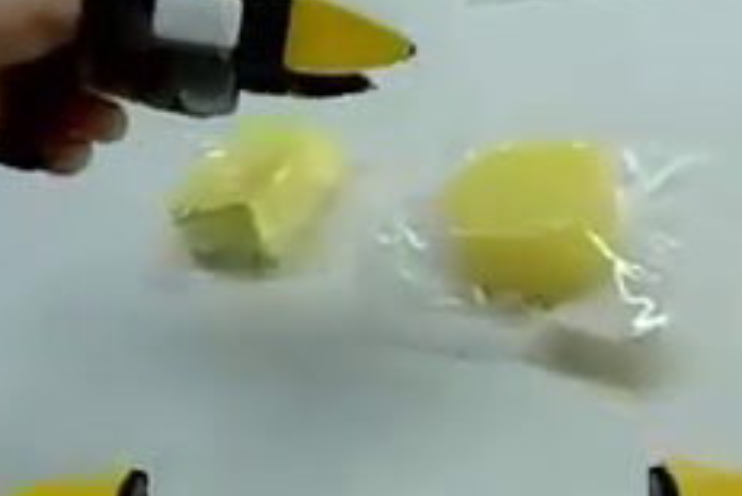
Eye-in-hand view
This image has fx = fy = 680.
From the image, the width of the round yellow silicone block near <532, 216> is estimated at 75 mm.
